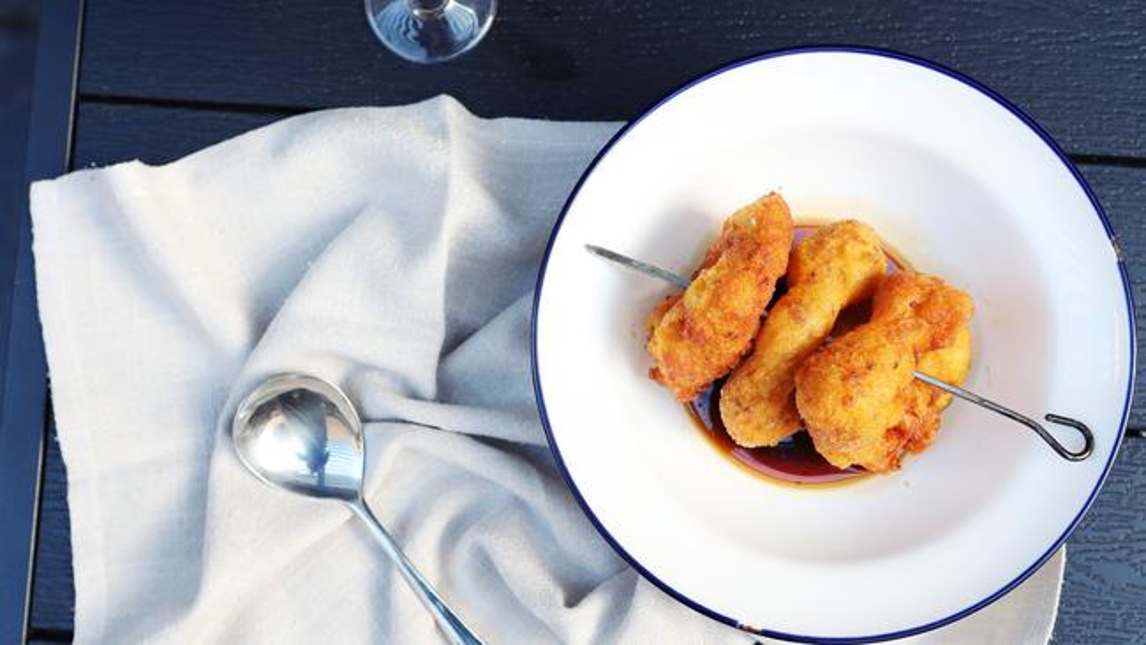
how wide the spoon bowl at [302, 437] is (centimetres)? Digits only. Answer: 5.6
The metal skewer at [917, 376] length (centimetres)? Digits only. Answer: 21.2
Tell me the distance between the spoon bowl at [302, 437] and the metal skewer at [917, 376]. (Unit: centimetres) Digits only. Answer: 24.5
